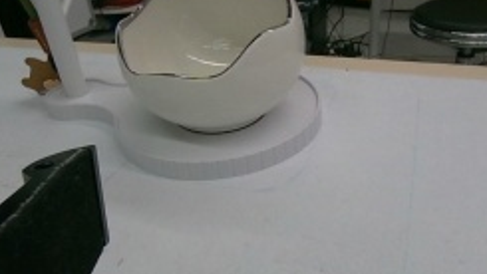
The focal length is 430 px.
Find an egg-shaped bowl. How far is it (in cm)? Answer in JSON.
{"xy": [213, 56], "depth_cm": 35.2}
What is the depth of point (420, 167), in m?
0.290
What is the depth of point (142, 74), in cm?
27.6
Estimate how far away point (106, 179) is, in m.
0.305
